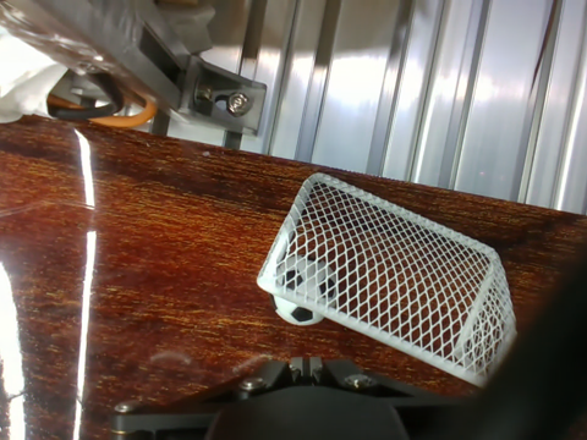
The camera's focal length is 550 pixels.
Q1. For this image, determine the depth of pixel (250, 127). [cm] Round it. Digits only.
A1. 30

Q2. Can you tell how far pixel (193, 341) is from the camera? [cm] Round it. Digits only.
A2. 30

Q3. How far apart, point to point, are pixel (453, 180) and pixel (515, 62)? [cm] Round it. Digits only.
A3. 7

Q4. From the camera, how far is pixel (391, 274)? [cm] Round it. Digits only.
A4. 29

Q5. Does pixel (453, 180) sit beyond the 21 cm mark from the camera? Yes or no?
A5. Yes.

